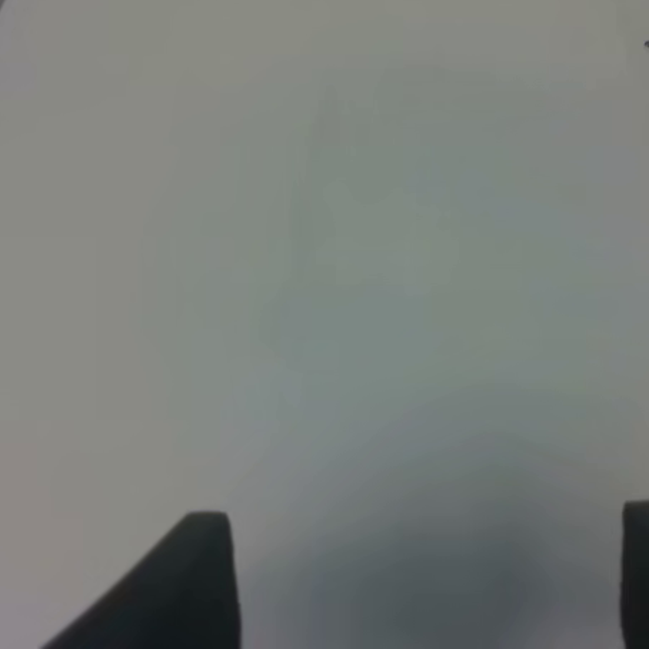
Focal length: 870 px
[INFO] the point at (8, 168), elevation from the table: 0 millimeters
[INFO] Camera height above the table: 275 millimeters
